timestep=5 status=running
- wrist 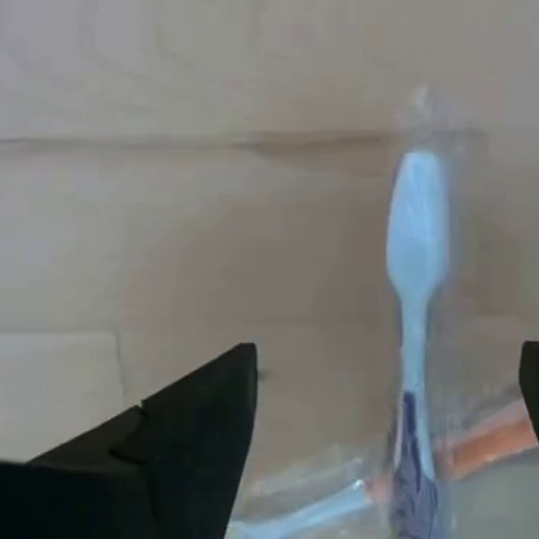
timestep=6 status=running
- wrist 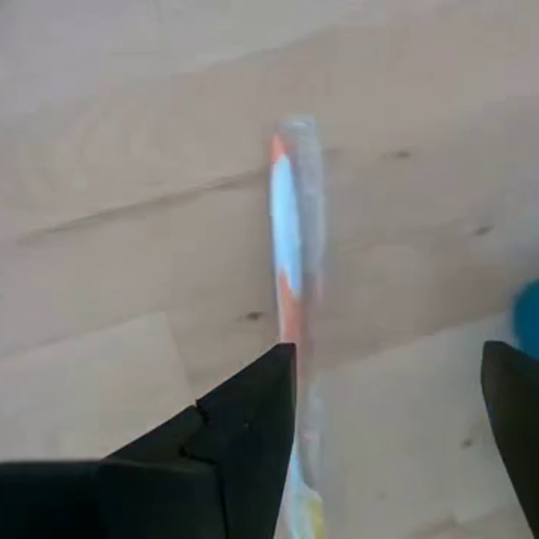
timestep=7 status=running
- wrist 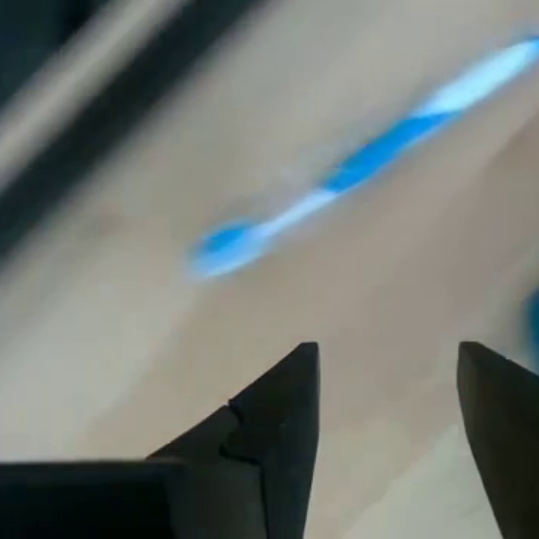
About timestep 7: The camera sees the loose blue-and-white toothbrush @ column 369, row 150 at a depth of 208 mm.
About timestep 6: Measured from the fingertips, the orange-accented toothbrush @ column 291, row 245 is 115 mm away.
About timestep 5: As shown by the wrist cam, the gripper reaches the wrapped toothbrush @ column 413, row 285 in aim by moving up.
